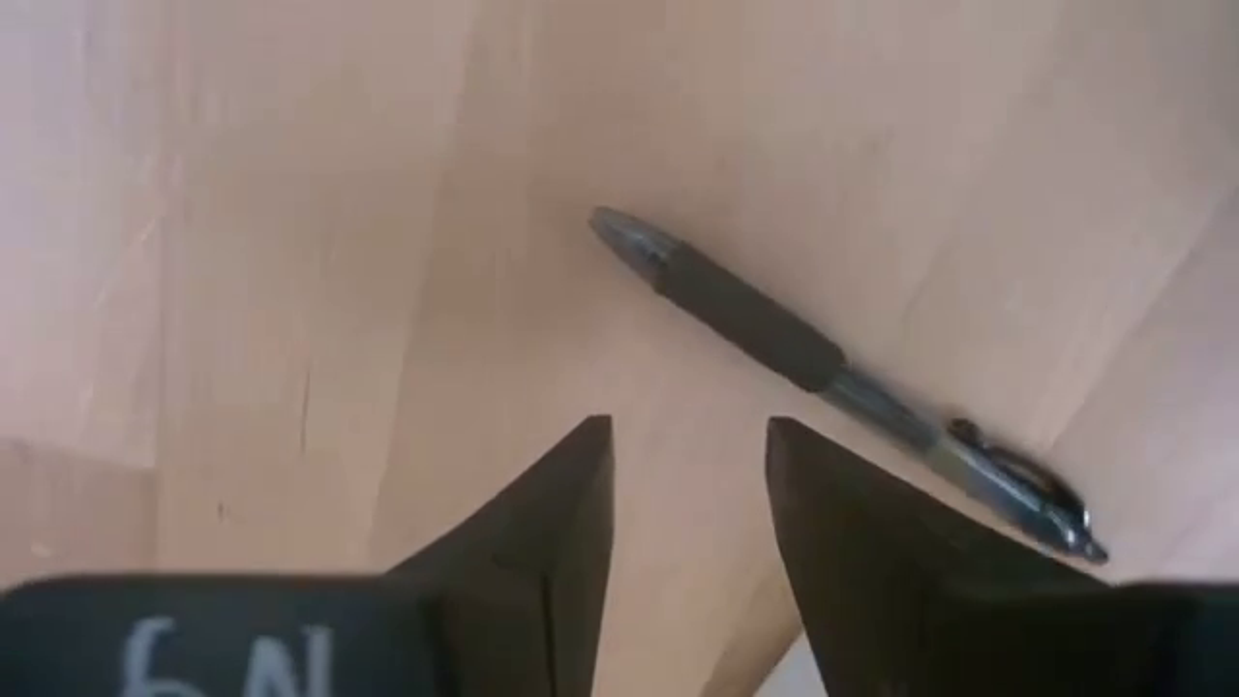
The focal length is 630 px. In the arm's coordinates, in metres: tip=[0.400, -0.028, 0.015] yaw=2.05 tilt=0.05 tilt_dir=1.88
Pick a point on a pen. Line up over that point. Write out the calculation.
Pen: at (999, 477)
Where the gripper would land: (662, 396)
Error right in the picture ≈ 0.074 m
Error up in the picture ≈ -0.018 m
Picture right, in the arm's axes = (cos(yaw), sin(yaw)) = (cos(2.05), sin(2.05)) = (-0.461, 0.887)
Picture up, in the arm's axes = (-sin(yaw), cos(yaw)) = (-0.887, -0.461)
Move = error right · picture right + error up · picture up = 0.074 · (-0.461, 0.887) + (-0.018) · (-0.887, -0.461) = (-0.018, 0.074) m
Target = tip + move = (0.400, -0.028) + (-0.018, 0.074) = (0.382, 0.046) m
Distance to move = √((-0.018)² + 0.074²) = 0.076 m
Lined up already (within 0.02 m)? 0.076 ≥ 0.02, so no
